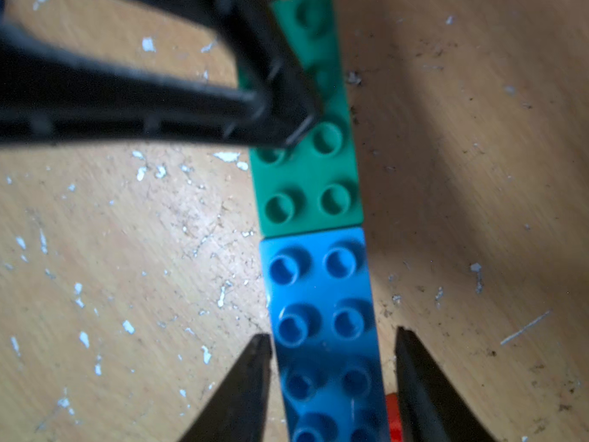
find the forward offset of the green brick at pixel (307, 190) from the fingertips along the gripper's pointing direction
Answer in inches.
0.4 inches

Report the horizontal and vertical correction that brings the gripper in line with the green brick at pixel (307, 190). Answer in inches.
left: 0.2 inches, then up: 1.9 inches

